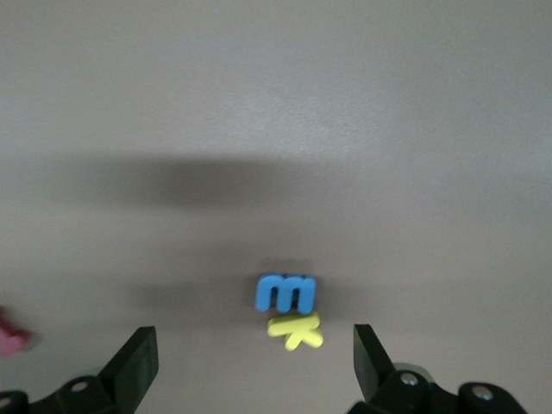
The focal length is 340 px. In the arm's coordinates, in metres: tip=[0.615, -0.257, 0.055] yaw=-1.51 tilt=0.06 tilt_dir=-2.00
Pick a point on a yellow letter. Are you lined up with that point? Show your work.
Yellow letter: pixel (295, 329)
Where the gripper would land: (256, 292)
Offset right in the picture ≈ 0.024 m
Offset up in the picture ≈ -0.027 m
Picture right, in the arm's axes = (cos(yaw), sin(yaw)) = (cos(-1.51), sin(-1.51)) = (0.061, -0.998)
Picture up, in the arm's axes = (-sin(yaw), cos(yaw)) = (0.998, 0.061)
Move = offset right × picture right + offset up × picture up = 0.024 × (0.061, -0.998) + (-0.027) × (0.998, 0.061) = (-0.025, -0.026) m
Target = tip + move = (0.615, -0.257) + (-0.025, -0.026) = (0.590, -0.283) m
Length of the move = √((-0.025)² + (-0.026)²) = 0.036 m
Lined up (within 0.02 m)? 0.036 ≥ 0.02, so no
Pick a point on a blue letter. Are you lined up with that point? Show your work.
Blue letter: pixel (285, 294)
Where the gripper would land: (256, 292)
Offset right in the picture ≈ 0.018 m
Offset up in the picture ≈ -0.002 m
Picture right, in the arm's axes = (cos(yaw), sin(yaw)) = (cos(-1.51), sin(-1.51)) = (0.061, -0.998)
Picture up, in the arm's axes = (-sin(yaw), cos(yaw)) = (0.998, 0.061)
Move = offset right × picture right + offset up × picture up = 0.018 × (0.061, -0.998) + (-0.002) × (0.998, 0.061) = (-0.001, -0.018) m
Target = tip + move = (0.615, -0.257) + (-0.001, -0.018) = (0.614, -0.275) m
Length of the move = √((-0.001)² + (-0.018)²) = 0.018 m
Lined up (within 0.02 m)? 0.018 < 0.02, so yes
